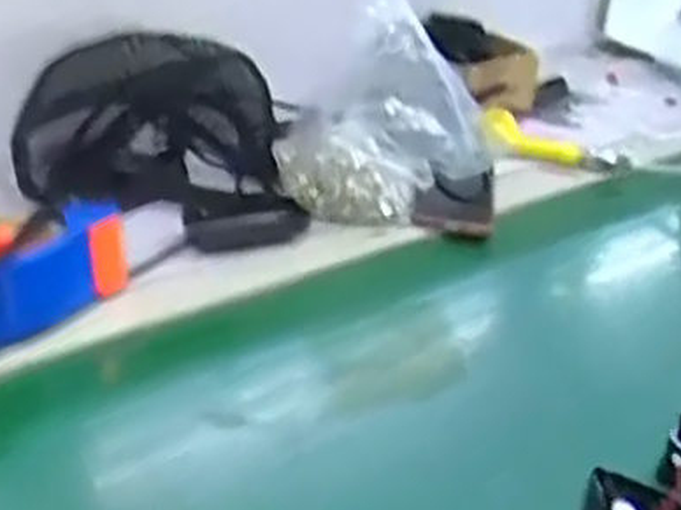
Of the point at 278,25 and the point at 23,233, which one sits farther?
the point at 278,25

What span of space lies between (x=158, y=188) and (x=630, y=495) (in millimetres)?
487

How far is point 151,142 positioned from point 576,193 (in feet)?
1.51

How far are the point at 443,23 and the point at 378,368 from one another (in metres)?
0.48

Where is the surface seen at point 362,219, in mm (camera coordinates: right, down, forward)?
(20, -32, 990)

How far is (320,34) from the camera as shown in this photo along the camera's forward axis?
1.75 m

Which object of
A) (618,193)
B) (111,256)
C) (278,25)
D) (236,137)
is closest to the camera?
(111,256)

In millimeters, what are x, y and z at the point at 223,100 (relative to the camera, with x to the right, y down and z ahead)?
(-112, -148, 1040)

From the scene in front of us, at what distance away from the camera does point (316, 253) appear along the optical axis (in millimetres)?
964

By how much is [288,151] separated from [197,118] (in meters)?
0.09

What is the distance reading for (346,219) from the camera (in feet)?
3.25

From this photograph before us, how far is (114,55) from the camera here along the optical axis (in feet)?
3.09

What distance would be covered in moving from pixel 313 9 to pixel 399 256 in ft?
2.69

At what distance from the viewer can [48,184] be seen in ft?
3.17

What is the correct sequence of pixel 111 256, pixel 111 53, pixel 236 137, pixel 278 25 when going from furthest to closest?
1. pixel 278 25
2. pixel 236 137
3. pixel 111 53
4. pixel 111 256

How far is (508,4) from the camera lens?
155.3 cm

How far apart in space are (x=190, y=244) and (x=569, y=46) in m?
0.82

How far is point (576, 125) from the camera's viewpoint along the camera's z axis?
49.96 inches

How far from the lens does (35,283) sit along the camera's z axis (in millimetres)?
782

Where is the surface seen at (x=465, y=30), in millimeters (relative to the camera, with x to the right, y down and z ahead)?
(145, -259, 1258)

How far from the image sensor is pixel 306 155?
1.04 meters

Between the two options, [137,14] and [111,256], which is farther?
[137,14]

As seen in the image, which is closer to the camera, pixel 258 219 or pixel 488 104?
pixel 258 219
